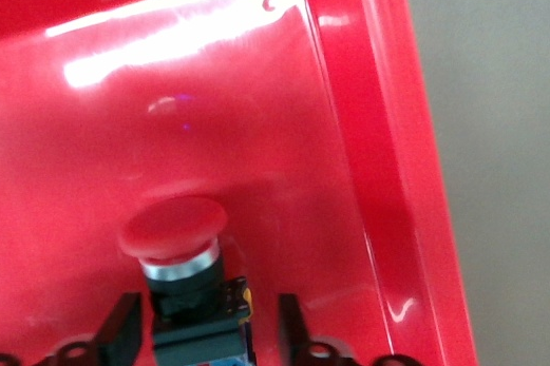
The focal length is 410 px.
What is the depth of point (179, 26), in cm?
15.3
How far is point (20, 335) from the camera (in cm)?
17.1
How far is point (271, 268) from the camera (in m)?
0.176
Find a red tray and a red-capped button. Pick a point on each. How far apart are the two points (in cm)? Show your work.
Red tray: pixel (102, 59), depth ≈ 15.3 cm
Red-capped button: pixel (178, 226), depth ≈ 14.3 cm
Gap in the image plane ≈ 6.8 cm
Depth gap = 15.3 − 14.3 = 1.0 cm
Total distance = √(gap in the image plane² + depth gap²) = √(6.8² + 1.0²) = 6.9 cm
